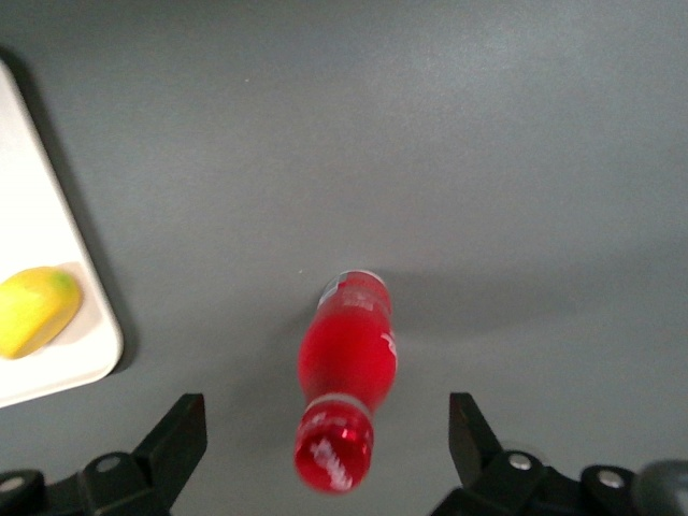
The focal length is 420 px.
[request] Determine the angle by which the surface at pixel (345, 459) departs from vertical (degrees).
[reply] 79 degrees
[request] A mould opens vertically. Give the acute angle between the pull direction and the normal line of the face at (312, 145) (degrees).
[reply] 0 degrees
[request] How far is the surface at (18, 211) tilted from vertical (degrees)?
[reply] 89 degrees
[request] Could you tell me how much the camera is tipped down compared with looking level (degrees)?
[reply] 80 degrees
